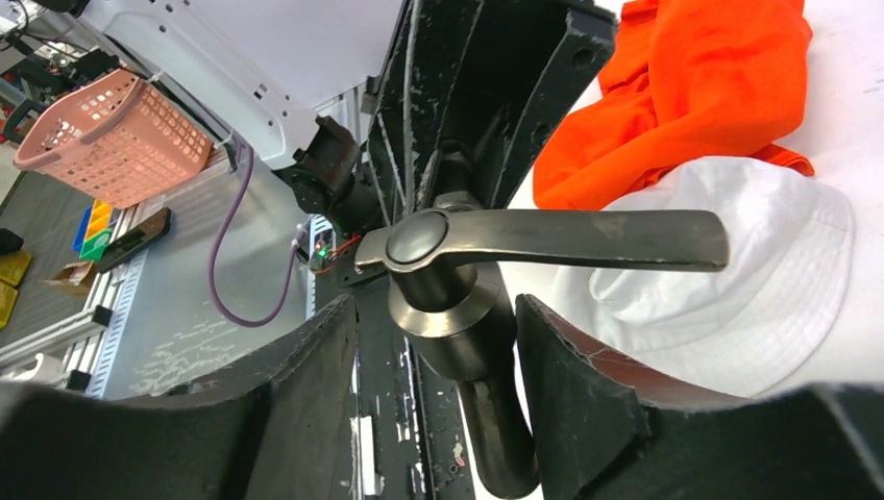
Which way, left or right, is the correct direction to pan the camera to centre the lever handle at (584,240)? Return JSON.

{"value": "right"}

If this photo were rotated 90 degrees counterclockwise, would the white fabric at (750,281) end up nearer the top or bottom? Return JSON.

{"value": "top"}

